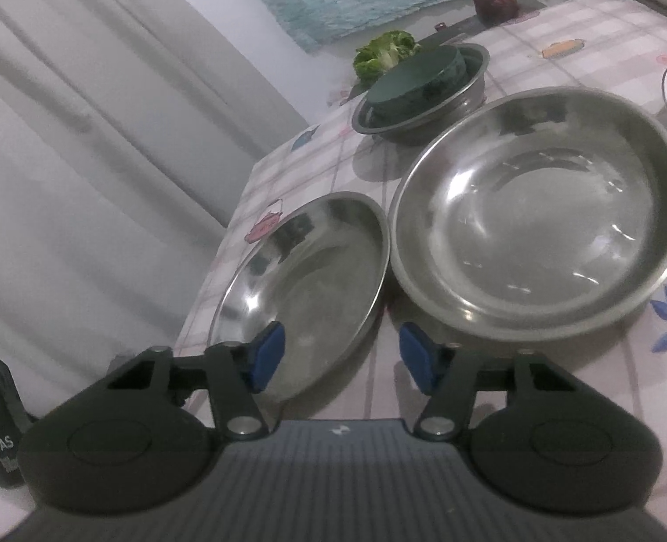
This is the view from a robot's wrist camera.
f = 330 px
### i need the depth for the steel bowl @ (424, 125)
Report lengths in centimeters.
Approx. 26.3 cm

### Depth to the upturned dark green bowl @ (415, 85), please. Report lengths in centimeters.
Approx. 26.6 cm

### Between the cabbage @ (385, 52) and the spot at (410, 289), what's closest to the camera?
The spot at (410, 289)

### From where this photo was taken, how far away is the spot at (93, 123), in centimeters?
Approx. 94.3 cm

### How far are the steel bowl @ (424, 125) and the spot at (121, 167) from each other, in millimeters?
Approx. 1279 mm

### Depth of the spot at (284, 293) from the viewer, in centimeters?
Approx. 28.9 cm

